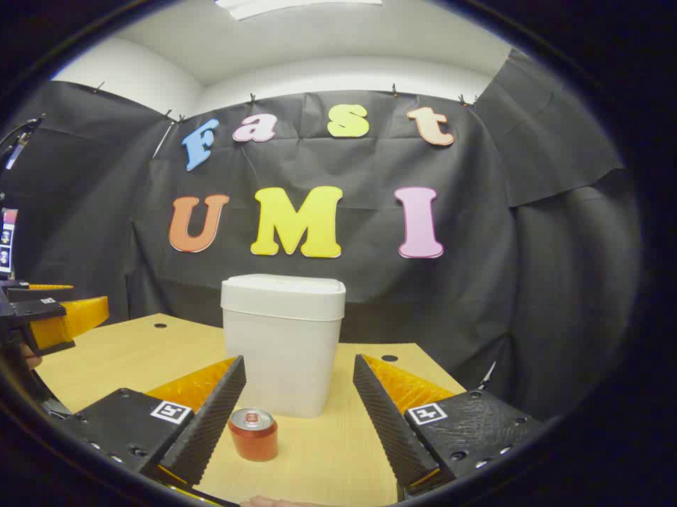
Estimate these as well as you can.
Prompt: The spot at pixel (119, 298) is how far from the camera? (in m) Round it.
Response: 0.68 metres.

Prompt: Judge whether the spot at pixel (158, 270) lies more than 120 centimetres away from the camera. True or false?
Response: False.

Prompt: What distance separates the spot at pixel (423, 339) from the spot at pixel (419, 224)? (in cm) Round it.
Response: 48 centimetres.

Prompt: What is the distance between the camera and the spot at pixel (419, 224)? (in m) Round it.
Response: 0.76 metres.

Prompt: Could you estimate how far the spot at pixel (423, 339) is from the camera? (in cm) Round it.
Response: 76 centimetres.

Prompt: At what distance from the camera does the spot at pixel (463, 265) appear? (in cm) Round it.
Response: 76 centimetres.

